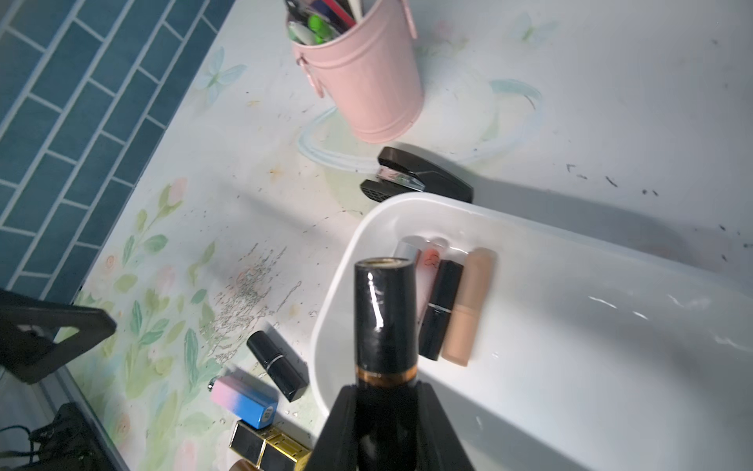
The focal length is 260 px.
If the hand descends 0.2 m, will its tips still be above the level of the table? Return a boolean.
False.
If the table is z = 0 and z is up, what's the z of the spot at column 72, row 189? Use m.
Approx. 0.042 m.
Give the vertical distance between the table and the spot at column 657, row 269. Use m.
Approx. 0.059 m.
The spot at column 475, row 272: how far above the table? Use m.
Approx. 0.018 m.
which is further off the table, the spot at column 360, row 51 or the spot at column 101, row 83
The spot at column 360, row 51.
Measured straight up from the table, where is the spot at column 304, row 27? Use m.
Approx. 0.128 m.
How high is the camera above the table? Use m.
Approx. 0.248 m.
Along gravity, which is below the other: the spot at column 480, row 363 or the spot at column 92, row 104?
The spot at column 480, row 363.
